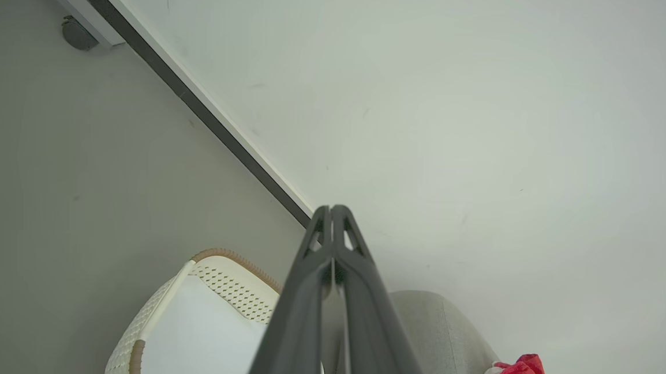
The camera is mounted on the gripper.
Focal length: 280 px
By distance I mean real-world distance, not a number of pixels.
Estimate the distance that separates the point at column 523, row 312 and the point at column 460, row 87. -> Roughly 881mm in a straight line.
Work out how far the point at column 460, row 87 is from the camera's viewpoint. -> About 638mm.
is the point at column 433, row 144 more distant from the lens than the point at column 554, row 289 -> No.
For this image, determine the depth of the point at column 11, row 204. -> Its depth is about 365mm.
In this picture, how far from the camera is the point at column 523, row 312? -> The depth is 1017mm.
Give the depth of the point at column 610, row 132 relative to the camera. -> About 644mm from the camera.
